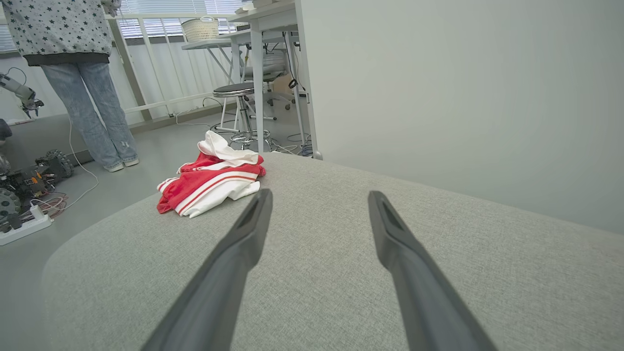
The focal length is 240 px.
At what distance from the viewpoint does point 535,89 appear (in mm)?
406

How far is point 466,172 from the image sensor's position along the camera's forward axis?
546mm

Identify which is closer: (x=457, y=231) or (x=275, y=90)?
(x=457, y=231)

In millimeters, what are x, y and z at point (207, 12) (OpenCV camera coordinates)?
(-1227, -1906, 2762)

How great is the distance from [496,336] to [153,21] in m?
3.48

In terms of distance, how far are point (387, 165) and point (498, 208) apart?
37.6cm

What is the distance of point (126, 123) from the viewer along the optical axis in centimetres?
166.6

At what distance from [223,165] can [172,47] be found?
3046mm

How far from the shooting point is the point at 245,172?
1.390 feet

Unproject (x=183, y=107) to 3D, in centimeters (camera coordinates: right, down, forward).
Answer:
(-159.9, -83.1, 296.1)

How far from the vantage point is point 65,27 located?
1.26 meters

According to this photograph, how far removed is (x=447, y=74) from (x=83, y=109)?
2.01 metres

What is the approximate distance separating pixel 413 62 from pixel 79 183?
230.7cm

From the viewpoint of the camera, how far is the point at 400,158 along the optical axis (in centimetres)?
65.9

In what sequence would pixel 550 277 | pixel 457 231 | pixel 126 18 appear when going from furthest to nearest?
pixel 126 18, pixel 457 231, pixel 550 277

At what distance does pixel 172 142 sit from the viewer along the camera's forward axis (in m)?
2.34

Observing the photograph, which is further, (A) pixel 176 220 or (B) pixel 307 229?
(A) pixel 176 220

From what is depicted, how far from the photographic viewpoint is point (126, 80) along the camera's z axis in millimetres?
2516

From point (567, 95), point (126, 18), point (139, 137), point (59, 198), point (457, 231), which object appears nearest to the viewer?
point (457, 231)

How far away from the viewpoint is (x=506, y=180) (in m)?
0.49

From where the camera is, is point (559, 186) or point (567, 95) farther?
point (559, 186)

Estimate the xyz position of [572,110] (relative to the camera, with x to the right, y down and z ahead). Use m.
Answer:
(0.439, -0.106, 0.381)

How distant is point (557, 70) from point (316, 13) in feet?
1.84
